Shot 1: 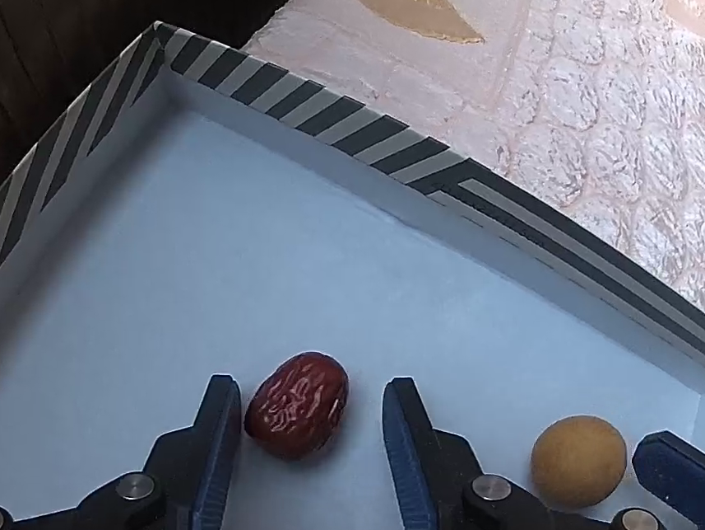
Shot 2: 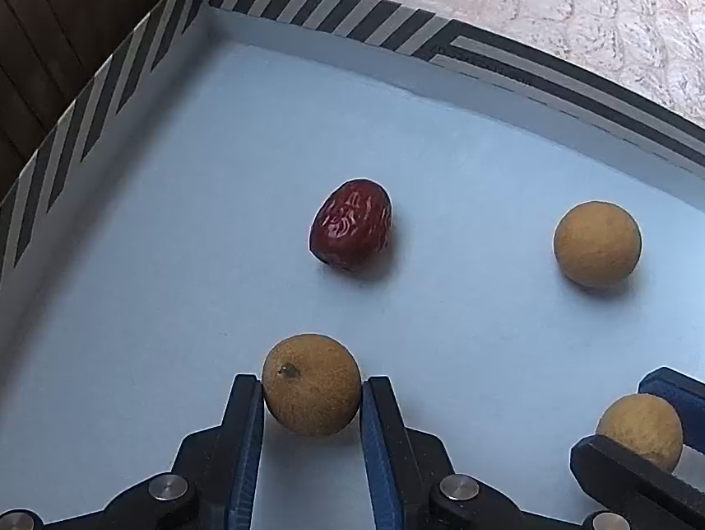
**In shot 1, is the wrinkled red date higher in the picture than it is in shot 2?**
no

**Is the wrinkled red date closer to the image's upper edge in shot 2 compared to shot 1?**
yes

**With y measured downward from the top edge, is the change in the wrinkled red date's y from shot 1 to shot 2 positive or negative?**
negative

